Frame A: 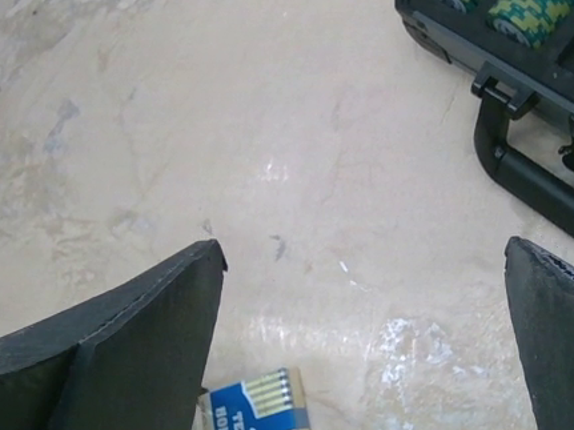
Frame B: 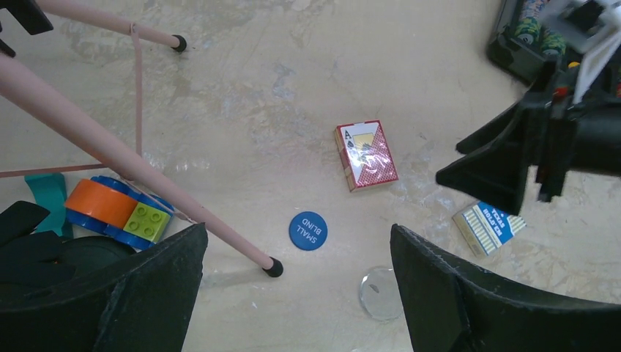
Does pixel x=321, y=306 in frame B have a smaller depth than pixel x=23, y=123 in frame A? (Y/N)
Y.
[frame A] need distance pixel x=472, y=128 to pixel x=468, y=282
Approx. 10.6 cm.
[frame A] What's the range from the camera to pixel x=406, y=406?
Approx. 35.6 cm.
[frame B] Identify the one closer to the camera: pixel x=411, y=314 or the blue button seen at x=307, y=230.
Pixel x=411, y=314.
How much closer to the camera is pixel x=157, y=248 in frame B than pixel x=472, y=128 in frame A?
27.5 cm.
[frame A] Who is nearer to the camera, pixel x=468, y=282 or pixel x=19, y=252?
Pixel x=468, y=282.
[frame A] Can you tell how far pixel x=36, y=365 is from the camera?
Approx. 7.3 cm.
